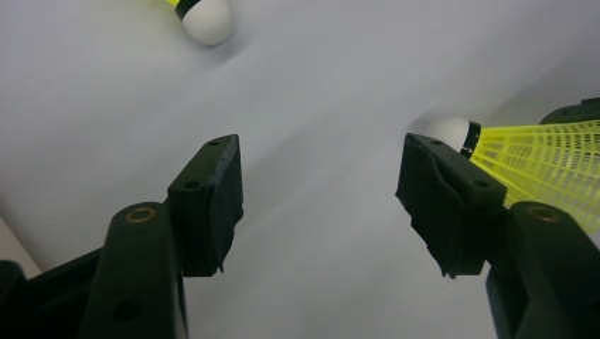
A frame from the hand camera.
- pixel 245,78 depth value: 175 millimeters
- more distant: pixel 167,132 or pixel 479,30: Pixel 479,30
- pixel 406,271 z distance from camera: 173 millimeters
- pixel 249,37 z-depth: 178 millimeters
